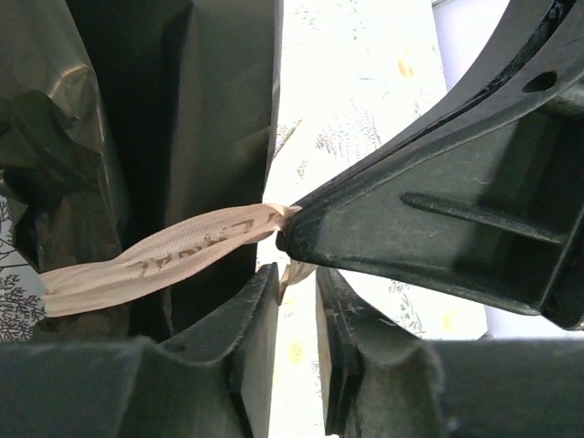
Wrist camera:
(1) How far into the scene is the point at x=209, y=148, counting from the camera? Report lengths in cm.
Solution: 14.6cm
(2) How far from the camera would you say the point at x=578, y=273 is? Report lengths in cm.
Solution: 10.7cm
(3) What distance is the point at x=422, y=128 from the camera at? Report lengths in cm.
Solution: 11.6cm
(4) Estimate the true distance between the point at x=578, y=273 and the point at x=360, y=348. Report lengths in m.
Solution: 0.080m
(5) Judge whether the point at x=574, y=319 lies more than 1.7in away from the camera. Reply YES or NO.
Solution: YES
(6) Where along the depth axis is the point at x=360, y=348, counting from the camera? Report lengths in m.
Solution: 0.068m
